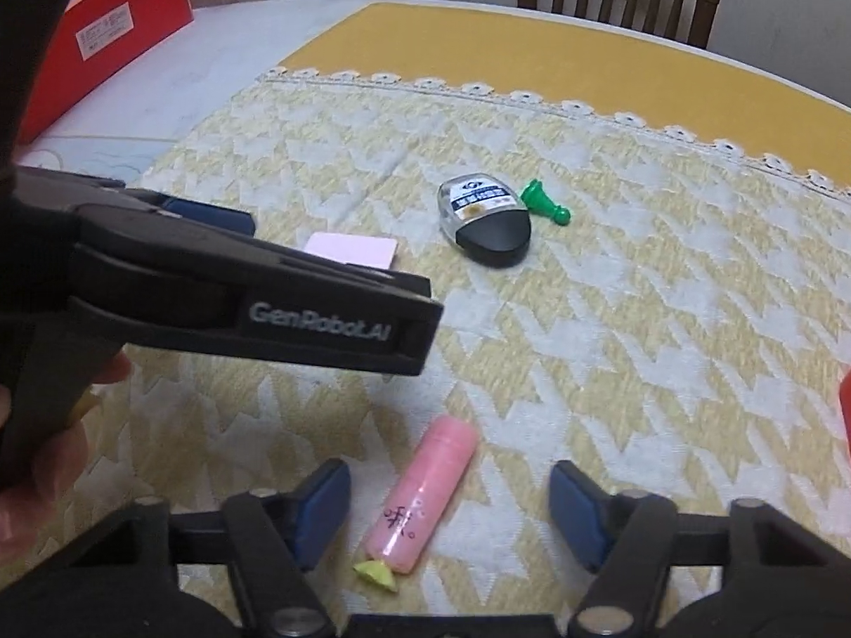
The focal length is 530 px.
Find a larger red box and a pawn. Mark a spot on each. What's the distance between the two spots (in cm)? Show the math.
Larger red box: at (112, 28), depth: about 40.0 cm
Pawn: at (545, 202), depth: about 24.5 cm
Offset in the image plane: about 50.2 cm
Depth offset = 40.0 - 24.5 = 15.5 cm
Distance = sqrt(offset in the image plane^2 + depth offset^2) = sqrt(50.2^2 + 15.5^2) = 52.5 cm
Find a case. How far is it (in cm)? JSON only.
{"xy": [482, 216], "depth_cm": 23.0}
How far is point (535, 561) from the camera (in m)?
0.157
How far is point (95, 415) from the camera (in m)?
0.188
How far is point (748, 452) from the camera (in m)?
0.175
